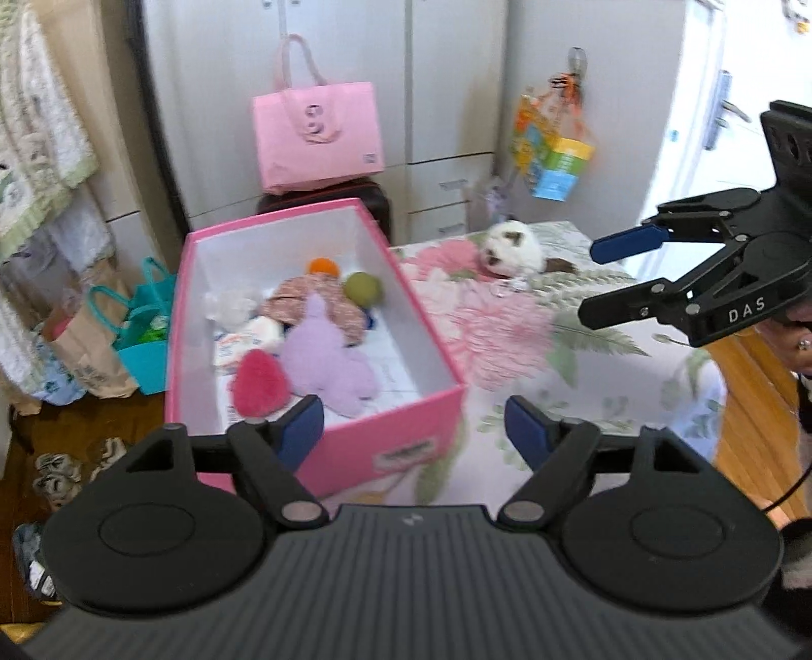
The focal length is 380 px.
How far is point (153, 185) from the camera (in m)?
0.98
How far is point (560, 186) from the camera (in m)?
0.92
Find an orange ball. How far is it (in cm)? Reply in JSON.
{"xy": [320, 267], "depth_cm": 43.8}
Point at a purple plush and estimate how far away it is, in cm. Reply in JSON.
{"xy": [325, 356], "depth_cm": 34.0}
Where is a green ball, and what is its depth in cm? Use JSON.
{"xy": [363, 288], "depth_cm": 40.3}
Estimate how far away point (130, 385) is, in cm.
87.4
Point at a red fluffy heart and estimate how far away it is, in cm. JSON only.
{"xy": [259, 384], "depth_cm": 32.0}
